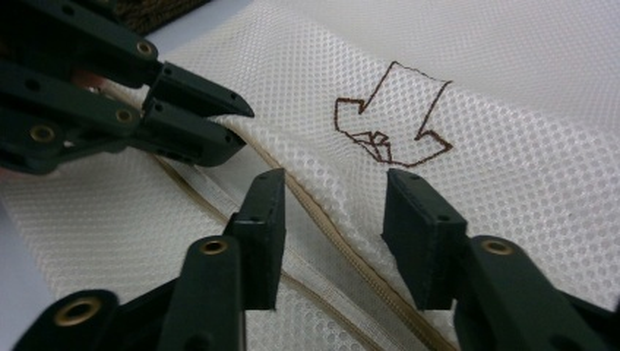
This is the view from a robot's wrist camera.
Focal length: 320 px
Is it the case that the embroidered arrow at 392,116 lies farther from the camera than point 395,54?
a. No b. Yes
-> a
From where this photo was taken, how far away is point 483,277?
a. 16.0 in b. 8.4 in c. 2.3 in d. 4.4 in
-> c
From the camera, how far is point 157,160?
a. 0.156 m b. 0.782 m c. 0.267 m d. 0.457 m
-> a
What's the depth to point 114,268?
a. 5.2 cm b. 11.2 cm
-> b
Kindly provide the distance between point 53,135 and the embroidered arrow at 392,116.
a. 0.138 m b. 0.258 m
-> a
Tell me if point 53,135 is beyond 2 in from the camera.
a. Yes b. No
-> a
